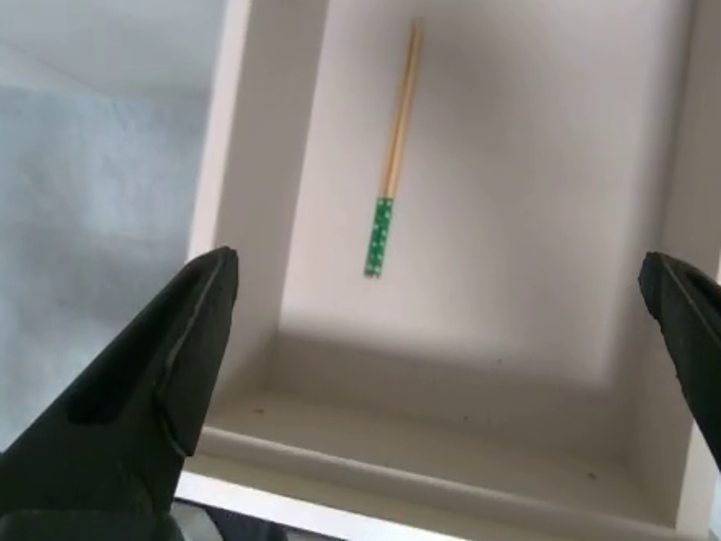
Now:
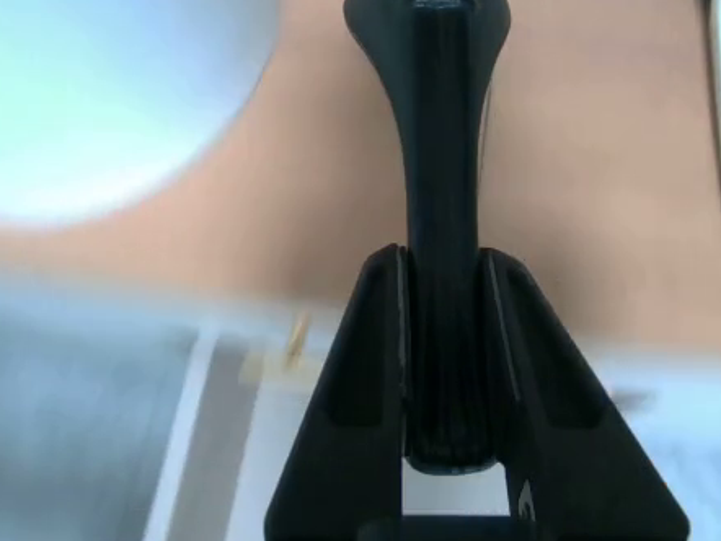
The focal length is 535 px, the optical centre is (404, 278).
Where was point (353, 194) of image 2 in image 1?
out of view
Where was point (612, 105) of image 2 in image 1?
out of view
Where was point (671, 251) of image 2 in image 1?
out of view
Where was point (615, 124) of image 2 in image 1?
out of view
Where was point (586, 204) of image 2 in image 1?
out of view
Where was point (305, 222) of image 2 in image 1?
out of view
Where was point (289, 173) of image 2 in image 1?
out of view
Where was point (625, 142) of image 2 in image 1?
out of view
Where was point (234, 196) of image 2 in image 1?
out of view
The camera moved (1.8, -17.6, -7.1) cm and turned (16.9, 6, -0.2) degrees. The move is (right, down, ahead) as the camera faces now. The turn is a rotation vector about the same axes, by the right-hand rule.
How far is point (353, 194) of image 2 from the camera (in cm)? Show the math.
Same point in image 1: out of view, so can't triangulate
Depth by eye ≈ 21.7 cm
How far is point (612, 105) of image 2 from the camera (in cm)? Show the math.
Same point in image 1: out of view, so can't triangulate
Depth by eye ≈ 23.1 cm
